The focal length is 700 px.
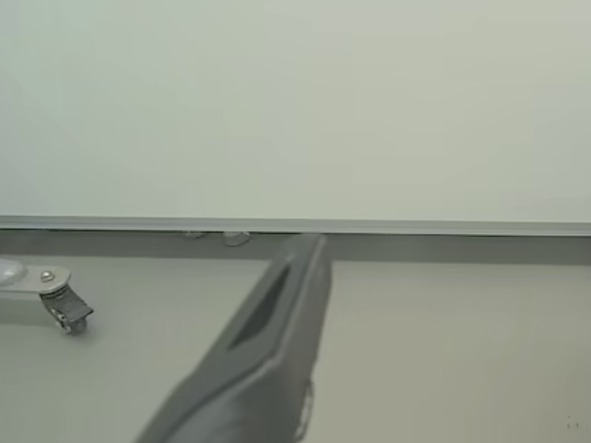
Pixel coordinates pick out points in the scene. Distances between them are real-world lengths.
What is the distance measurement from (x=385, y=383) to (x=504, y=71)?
1.189 feet

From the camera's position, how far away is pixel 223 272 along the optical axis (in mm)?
972

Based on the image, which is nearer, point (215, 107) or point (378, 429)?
point (378, 429)

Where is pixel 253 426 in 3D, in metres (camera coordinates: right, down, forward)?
(-0.005, 0.025, 0.087)

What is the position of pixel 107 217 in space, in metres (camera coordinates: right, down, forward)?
(-0.240, -0.005, 0.984)

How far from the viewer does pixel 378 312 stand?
2.778ft

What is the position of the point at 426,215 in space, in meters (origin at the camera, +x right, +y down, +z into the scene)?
(0.163, -0.007, 0.850)

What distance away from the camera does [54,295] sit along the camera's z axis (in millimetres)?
885

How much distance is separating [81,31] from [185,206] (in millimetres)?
242

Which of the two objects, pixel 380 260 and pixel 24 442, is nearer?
pixel 24 442

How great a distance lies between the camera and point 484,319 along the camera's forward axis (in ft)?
2.613

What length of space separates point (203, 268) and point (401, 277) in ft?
0.901

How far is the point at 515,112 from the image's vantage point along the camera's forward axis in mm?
744

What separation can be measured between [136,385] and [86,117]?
327 mm

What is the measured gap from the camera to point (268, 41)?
0.782 meters

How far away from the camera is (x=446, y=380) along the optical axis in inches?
28.89

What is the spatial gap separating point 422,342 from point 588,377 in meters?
0.190

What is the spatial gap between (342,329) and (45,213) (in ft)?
1.459

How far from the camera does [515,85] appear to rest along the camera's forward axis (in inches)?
28.65

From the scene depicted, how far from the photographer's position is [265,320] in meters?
0.098
